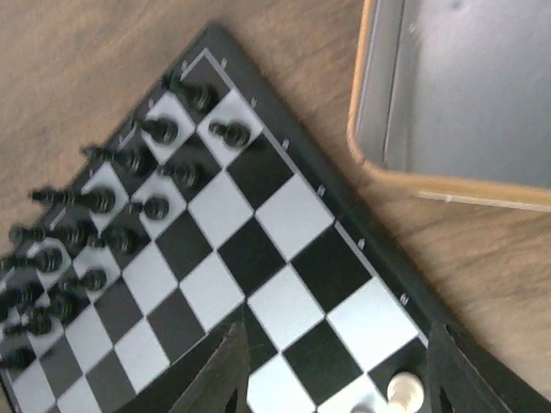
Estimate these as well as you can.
### How far apart are the cream-white pawn @ (404, 391) and the board @ (272, 244) in real space, point to point?
(A) 9 cm
(B) 6 cm
(A) 9 cm

### how wide is the cream-white pawn @ (404, 391), more than 3 cm?
(A) No
(B) Yes
(A) No

### For this image, determine the depth of the board.
(A) 45 cm
(B) 205 cm
(C) 97 cm
(D) 21 cm
(D) 21 cm

